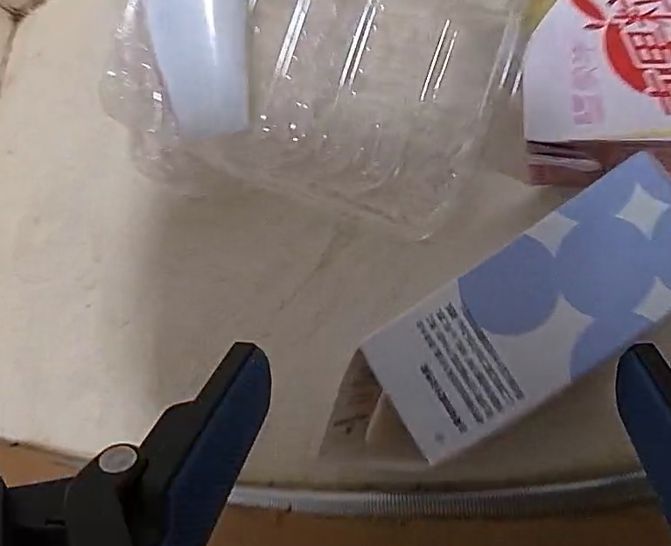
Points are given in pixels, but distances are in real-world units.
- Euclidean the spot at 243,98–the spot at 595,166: 10 cm.
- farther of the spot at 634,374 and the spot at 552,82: The spot at 552,82.
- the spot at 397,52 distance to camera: 17 cm.
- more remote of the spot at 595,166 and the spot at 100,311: The spot at 100,311.
